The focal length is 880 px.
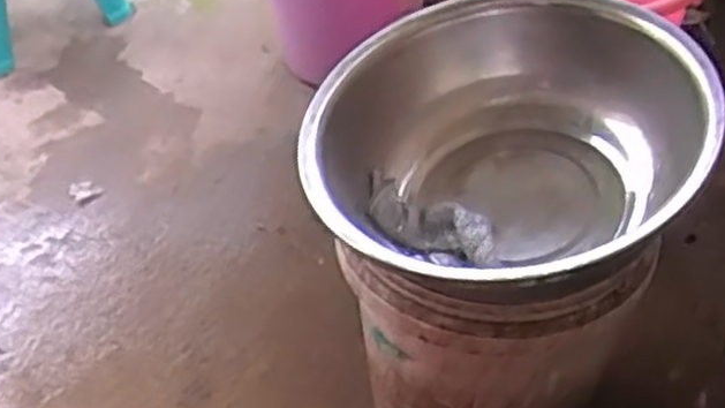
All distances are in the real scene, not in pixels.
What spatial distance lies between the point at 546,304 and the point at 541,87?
27.2 cm

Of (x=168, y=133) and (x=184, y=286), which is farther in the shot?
(x=168, y=133)

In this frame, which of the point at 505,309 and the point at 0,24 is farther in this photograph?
the point at 0,24

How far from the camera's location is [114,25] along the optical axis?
1.75 m

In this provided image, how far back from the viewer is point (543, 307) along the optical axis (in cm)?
72.6

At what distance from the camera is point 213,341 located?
1175 millimetres

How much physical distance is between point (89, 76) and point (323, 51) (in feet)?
1.55

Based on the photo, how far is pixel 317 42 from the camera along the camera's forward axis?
1.44 metres

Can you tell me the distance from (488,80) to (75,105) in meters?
0.90

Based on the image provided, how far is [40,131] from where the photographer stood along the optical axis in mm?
1518

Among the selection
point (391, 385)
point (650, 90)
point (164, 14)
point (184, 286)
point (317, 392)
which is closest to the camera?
point (650, 90)

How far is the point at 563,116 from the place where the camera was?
0.90 metres

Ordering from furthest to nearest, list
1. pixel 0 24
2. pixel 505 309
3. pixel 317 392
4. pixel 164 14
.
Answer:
1. pixel 164 14
2. pixel 0 24
3. pixel 317 392
4. pixel 505 309

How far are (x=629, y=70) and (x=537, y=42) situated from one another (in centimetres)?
10.0

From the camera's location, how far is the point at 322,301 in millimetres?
1167

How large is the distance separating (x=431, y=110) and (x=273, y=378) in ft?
1.37

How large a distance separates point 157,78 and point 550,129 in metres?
0.91

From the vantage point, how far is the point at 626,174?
871 mm

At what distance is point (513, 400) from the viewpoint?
81.5 centimetres

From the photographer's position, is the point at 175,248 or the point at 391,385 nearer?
the point at 391,385

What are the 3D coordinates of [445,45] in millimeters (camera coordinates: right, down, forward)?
(87, -165, 910)

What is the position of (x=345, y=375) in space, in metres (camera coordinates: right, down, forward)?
(-0.021, 0.214, 1.097)

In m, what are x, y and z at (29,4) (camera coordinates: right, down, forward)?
(-0.680, -0.409, 1.865)
